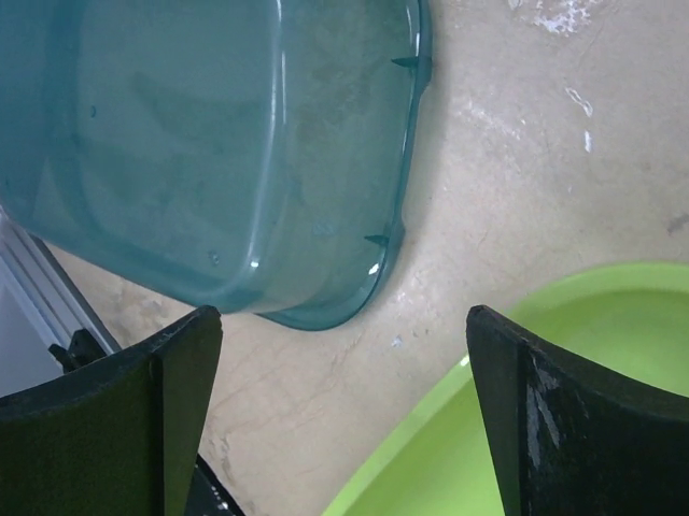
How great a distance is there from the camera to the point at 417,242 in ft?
0.883

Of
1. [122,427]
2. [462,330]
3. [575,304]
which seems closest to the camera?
[122,427]

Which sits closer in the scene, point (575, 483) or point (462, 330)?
point (575, 483)

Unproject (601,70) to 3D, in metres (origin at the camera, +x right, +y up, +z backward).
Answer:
(0.116, 0.085, -0.209)

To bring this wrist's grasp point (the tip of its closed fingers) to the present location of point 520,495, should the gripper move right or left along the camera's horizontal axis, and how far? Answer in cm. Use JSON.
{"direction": "right", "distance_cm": 4.0}

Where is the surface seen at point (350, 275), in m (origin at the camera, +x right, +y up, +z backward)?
(0.004, -0.011, -0.288)

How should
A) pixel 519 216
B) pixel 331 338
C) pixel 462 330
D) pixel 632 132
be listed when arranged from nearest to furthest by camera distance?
pixel 632 132 < pixel 519 216 < pixel 462 330 < pixel 331 338

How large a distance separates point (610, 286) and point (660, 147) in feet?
0.302

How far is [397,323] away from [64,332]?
0.409 metres

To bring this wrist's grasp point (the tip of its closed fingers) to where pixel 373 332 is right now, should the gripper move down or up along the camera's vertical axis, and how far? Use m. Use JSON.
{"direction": "down", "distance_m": 0.029}

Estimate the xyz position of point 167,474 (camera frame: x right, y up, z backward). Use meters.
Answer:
(-0.040, -0.049, -0.105)

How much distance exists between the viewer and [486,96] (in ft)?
0.781

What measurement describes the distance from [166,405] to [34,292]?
0.532 meters

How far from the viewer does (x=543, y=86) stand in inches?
8.77

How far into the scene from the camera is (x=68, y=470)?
0.068m

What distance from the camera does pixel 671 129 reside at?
0.197 metres

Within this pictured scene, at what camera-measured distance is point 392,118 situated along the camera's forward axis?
263 mm

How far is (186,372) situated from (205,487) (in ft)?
1.139

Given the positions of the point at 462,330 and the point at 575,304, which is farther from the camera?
the point at 462,330

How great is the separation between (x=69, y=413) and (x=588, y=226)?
221mm

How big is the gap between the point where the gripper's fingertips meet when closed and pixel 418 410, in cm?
7.5

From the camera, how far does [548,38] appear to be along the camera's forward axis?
8.61 inches

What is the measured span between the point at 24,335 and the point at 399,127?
0.541 m

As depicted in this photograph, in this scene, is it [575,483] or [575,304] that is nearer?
[575,483]

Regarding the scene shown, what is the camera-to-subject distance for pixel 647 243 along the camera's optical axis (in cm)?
20.7

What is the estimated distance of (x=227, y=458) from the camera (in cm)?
39.0

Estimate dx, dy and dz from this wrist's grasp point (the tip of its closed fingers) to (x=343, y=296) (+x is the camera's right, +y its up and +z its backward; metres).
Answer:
(0.000, -0.007, -0.148)
